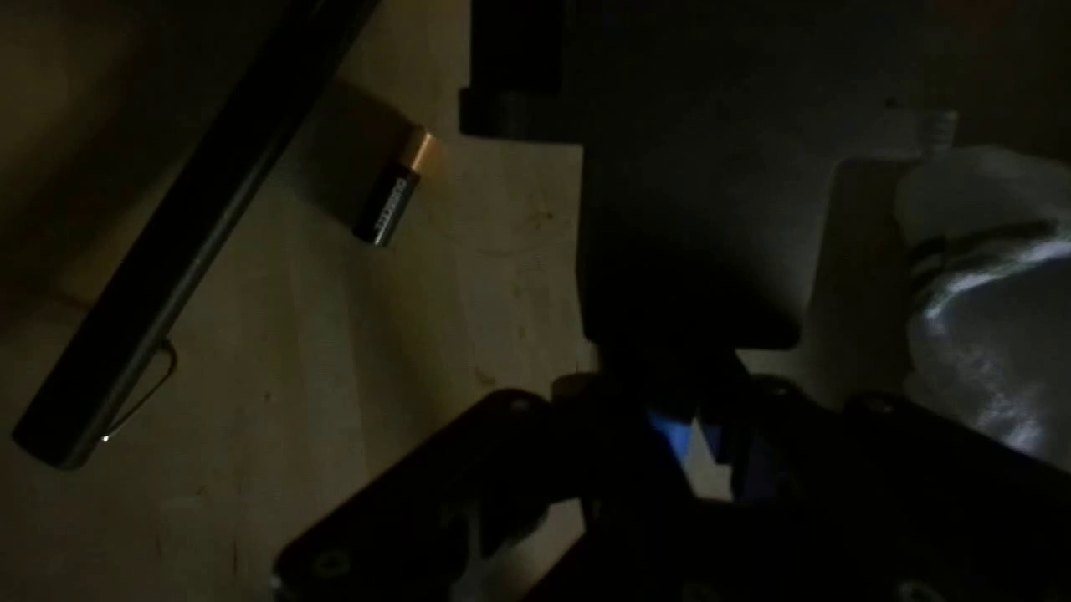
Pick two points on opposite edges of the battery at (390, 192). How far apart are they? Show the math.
Physical size ≈ 4.9 cm
Opposite edges: (367, 242), (422, 127)
Size in the image = √((422 − 367)² + (242 − 127)²) = 127 px
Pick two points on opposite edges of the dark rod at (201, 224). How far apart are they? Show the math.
Physical size ≈ 2.5 cm
Opposite edges: (162, 200), (225, 240)
Size in the image = √((225 − 162)² + (240 − 200)²) = 75 px
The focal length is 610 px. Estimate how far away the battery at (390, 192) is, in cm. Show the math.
Distance = focal length × physical size / size in the image = 610 × 4.9 / 127 = 23.5 cm
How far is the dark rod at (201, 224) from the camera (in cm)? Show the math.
Distance = focal length × physical size / size in the image = 610 × 2.5 / 75 = 20.3 cm
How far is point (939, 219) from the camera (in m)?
0.201
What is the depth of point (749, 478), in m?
0.122
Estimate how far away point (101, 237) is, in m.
0.262
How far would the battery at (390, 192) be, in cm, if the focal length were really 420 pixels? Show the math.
Distance = focal length × physical size / size in the image = 420 × 4.9 / 127 = 16.2 cm
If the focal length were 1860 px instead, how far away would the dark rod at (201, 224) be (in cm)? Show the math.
Distance = focal length × physical size / size in the image = 1860 × 2.5 / 75 = 62.0 cm
